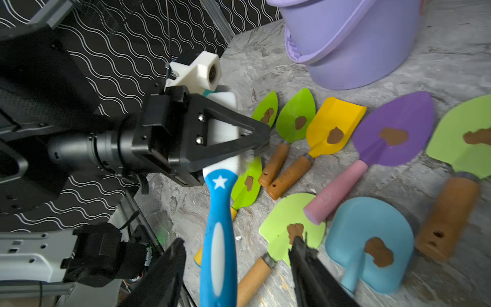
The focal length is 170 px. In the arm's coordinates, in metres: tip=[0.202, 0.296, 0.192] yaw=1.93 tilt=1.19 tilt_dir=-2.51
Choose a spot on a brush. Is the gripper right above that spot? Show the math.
Brush: pixel (220, 226)
Where the gripper would land: (318, 272)
Gap right in the picture ≈ -0.018 m
Gap up in the picture ≈ 0.014 m
Picture right, in the arm's axes = (cos(yaw), sin(yaw)) = (cos(1.93), sin(1.93)) = (-0.352, 0.936)
Picture up, in the arm's axes = (-sin(yaw), cos(yaw)) = (-0.936, -0.352)
Move = gap right * picture right + gap up * picture up = -0.018 * (-0.352, 0.936) + 0.014 * (-0.936, -0.352) = (-0.007, -0.022) m
Target = tip + move = (0.202, 0.296) + (-0.007, -0.022) = (0.195, 0.274) m
Length of the move = sqrt((-0.007)^2 + (-0.022)^2) = 0.023 m
Lined up (within 0.02 m)? 0.023 >= 0.02, so no
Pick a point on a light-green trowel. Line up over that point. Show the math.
Light-green trowel: pixel (279, 223)
Where the gripper would land: (318, 272)
Gap right in the picture ≈ -0.040 m
Gap up in the picture ≈ 0.058 m
Picture right, in the arm's axes = (cos(yaw), sin(yaw)) = (cos(1.93), sin(1.93)) = (-0.352, 0.936)
Picture up, in the arm's axes = (-sin(yaw), cos(yaw)) = (-0.936, -0.352)
Move = gap right * picture right + gap up * picture up = -0.040 * (-0.352, 0.936) + 0.058 * (-0.936, -0.352) = (-0.040, -0.058) m
Target = tip + move = (0.202, 0.296) + (-0.040, -0.058) = (0.162, 0.238) m
Length of the move = sqrt((-0.040)^2 + (-0.058)^2) = 0.070 m
Lined up already (within 0.02 m)? 0.070 >= 0.02, so no
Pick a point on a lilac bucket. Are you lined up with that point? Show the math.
Lilac bucket: pixel (358, 53)
Where the gripper would land: (318, 272)
Gap right in the picture ≈ 0.133 m
Gap up in the picture ≈ 0.227 m
Picture right, in the arm's axes = (cos(yaw), sin(yaw)) = (cos(1.93), sin(1.93)) = (-0.352, 0.936)
Picture up, in the arm's axes = (-sin(yaw), cos(yaw)) = (-0.936, -0.352)
Move = gap right * picture right + gap up * picture up = 0.133 * (-0.352, 0.936) + 0.227 * (-0.936, -0.352) = (-0.259, 0.045) m
Target = tip + move = (0.202, 0.296) + (-0.259, 0.045) = (-0.057, 0.341) m
Length of the move = sqrt((-0.259)^2 + 0.045^2) = 0.263 m
Lined up (within 0.02 m)? 0.263 >= 0.02, so no
